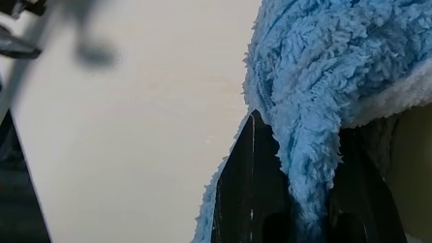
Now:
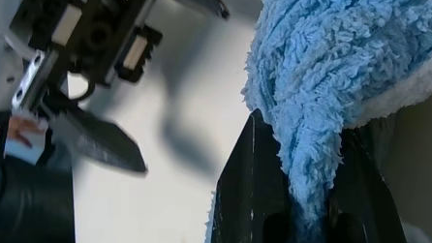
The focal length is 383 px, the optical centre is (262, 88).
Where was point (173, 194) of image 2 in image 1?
[89, 82]
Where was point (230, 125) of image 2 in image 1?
[122, 19]
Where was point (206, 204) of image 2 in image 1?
[111, 72]
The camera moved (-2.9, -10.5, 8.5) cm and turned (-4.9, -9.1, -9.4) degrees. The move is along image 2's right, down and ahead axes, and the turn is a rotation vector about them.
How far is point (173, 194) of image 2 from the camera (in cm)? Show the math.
Match in image 1: (89, 82)
Lens distortion: small
Without the rotation = (89, 82) rotated by (4.9, 9.1, 9.4) degrees = (162, 28)
Parallax in y = 28 − 194 = -166 px
Pixels from centre = 28 − 88 = -60 px
Depth = (focal length × move down − pixels from centre × move ahead) / parallax = (383 × (-10.5) − (-60) × 8.5) / (-166) = (-4021.5 − (-510)) / (-166) = -3511.5 / (-166) = 21.2 cm
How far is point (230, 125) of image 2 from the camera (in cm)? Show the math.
Match in image 1: (122, 19)
Lens distortion: small
Without the rotation = (122, 19) rotated by (4.9, 9.1, 9.4) degrees = (201, -29)
Parallax in y = -29 − 125 = -154 px
Pixels from centre = -29 − 88 = -117 px
Depth = (focal length × move down − pixels from centre × move ahead) / parallax = (383 × (-10.5) − (-117) × 8.5) / (-154) = (-4021.5 − (-994.5)) / (-154) = -3027 / (-154) = 19.7 cm
